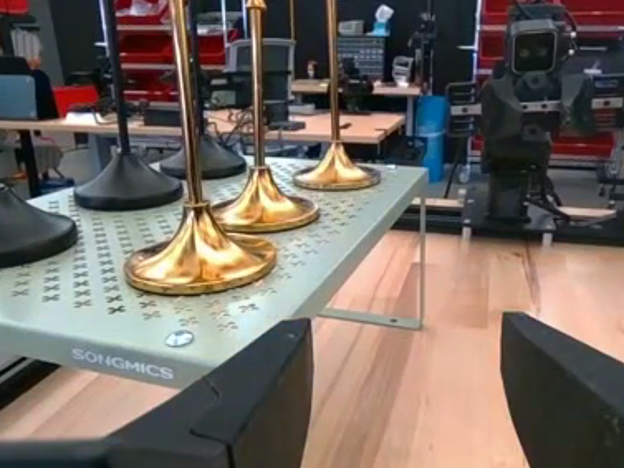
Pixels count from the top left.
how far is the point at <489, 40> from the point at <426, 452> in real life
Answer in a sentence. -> The actual distance between the point at <426, 452> and the point at <489, 40> is close to 453.4 cm.
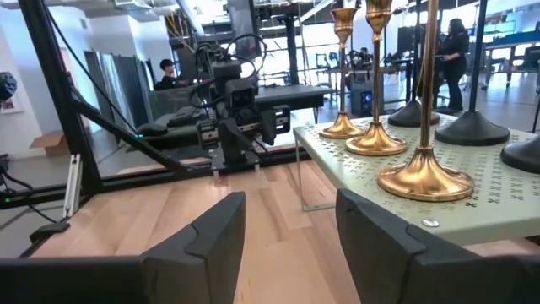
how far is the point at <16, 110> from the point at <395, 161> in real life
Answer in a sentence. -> The actual distance between the point at <395, 161> and the point at <16, 110> is close to 600.9 cm.
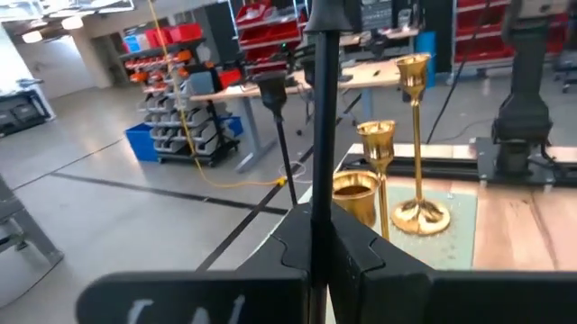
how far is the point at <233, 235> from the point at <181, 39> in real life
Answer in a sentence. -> The actual distance between the point at <181, 39> and the point at <233, 235> is close to 178.5 cm.
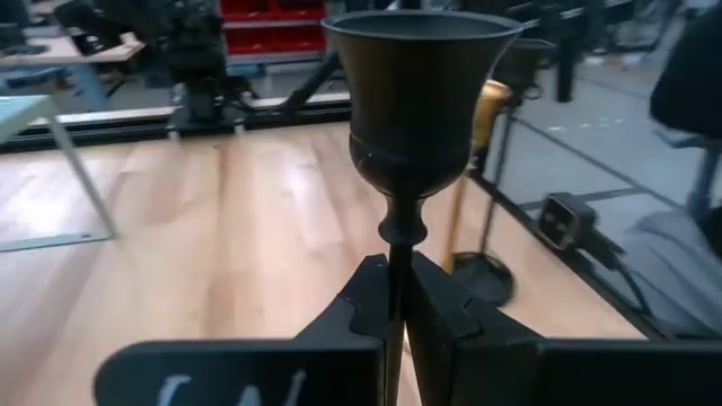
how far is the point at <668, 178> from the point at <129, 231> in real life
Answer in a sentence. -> The actual distance between the point at <129, 231> and the point at <668, 178> is close to 275.8 cm.
